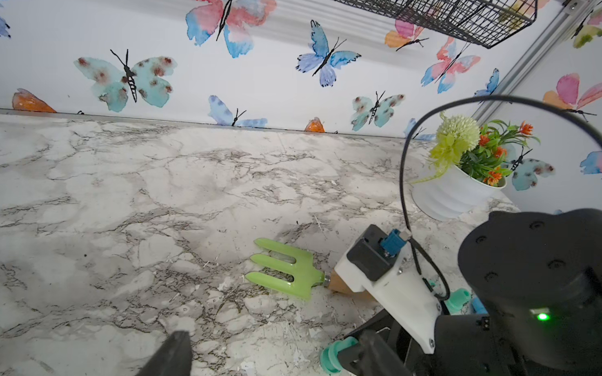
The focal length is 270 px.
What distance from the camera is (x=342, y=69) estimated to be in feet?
1.95

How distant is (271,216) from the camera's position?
0.43 meters

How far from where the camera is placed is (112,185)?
1.191 feet

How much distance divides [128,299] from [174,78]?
34.9 centimetres

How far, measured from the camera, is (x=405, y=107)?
2.457 ft

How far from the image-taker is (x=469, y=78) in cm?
76.2

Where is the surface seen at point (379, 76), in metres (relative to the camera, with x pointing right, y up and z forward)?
(0.175, 0.238, 0.649)

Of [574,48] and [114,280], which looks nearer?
[114,280]

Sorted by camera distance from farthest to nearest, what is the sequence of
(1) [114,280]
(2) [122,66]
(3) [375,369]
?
(2) [122,66] → (1) [114,280] → (3) [375,369]

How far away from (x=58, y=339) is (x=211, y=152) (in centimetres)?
31.6

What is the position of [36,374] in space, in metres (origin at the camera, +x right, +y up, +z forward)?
(-0.235, -0.155, 0.219)

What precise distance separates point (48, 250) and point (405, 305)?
0.37m

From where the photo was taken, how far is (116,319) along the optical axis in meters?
0.27

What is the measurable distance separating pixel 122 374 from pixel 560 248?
1.107ft

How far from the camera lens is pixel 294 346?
323 mm

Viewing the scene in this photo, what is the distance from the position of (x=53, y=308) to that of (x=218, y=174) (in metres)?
0.27

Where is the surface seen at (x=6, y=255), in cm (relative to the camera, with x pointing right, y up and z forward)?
(-31.8, -6.8, 26.3)

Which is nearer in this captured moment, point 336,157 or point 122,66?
point 122,66

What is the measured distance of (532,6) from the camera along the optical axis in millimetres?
464

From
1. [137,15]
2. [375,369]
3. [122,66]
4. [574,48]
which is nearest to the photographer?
[375,369]

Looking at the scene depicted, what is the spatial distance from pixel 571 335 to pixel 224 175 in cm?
41.3

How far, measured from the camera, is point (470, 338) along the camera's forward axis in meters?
0.20
